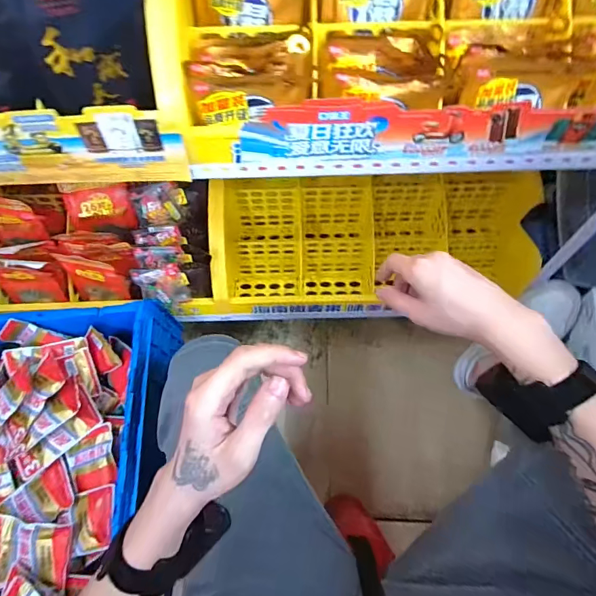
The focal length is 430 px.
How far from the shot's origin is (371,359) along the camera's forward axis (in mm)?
1152

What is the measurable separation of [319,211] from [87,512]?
731mm

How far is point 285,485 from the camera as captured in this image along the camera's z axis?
54.6 centimetres

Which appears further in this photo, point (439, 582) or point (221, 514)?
point (439, 582)

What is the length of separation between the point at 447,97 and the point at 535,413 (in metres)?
0.366

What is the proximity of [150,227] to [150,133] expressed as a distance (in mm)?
359

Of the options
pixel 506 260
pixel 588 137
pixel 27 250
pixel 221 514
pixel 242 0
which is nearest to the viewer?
pixel 221 514

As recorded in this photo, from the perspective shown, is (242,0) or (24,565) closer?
(242,0)

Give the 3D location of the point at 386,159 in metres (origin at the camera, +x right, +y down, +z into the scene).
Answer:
(0.114, -0.184, 0.546)

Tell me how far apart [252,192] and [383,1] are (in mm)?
492

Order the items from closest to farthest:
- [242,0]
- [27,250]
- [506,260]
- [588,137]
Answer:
[242,0] < [588,137] < [27,250] < [506,260]

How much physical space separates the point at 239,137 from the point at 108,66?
0.544 ft

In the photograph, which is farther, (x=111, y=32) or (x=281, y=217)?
(x=281, y=217)

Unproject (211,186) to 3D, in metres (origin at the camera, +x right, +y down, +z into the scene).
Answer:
(-0.174, -0.226, 0.824)

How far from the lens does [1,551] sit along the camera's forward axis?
0.701 meters

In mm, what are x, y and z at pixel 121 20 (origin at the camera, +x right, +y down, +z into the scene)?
(-197, -310, 440)

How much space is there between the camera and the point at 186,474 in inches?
12.83

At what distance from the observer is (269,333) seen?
1.180 m

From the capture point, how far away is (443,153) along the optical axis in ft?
1.780

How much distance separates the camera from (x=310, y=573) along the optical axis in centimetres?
51.3

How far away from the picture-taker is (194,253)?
83.5 centimetres

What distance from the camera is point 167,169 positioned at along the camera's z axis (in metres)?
0.531

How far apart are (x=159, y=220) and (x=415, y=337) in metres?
0.697
